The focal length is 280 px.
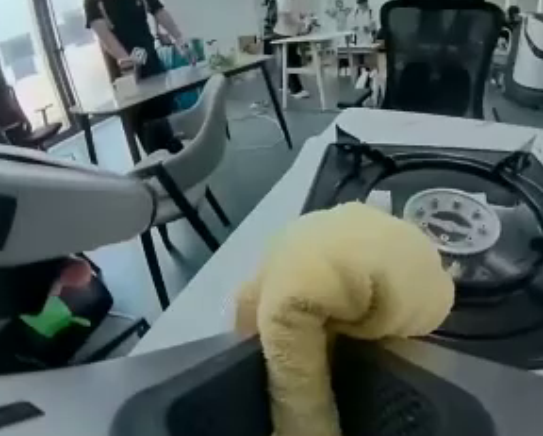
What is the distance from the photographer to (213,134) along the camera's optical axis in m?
0.90

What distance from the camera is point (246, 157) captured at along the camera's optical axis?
2.20 meters

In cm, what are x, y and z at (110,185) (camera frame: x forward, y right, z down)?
(10.8, -6.4, -1.2)

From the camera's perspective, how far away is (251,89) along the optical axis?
383.6 cm

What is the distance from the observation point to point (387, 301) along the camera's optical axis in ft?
0.28

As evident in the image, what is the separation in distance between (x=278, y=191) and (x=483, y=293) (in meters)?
0.29

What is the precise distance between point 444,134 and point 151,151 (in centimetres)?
118.9

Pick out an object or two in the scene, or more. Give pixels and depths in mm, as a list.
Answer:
- yellow cloth (345, 276): 87 mm

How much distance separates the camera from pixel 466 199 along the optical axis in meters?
0.18

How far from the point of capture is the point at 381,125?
507mm

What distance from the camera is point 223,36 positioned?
468.3 centimetres

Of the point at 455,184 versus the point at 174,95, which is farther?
the point at 174,95

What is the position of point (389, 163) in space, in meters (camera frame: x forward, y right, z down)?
(0.221, 0.098, -0.045)

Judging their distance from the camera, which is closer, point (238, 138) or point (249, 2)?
point (238, 138)

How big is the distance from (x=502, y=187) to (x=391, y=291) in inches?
7.27

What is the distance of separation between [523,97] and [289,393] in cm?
369.0

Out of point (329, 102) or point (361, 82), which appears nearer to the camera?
point (361, 82)

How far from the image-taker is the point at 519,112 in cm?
218.1
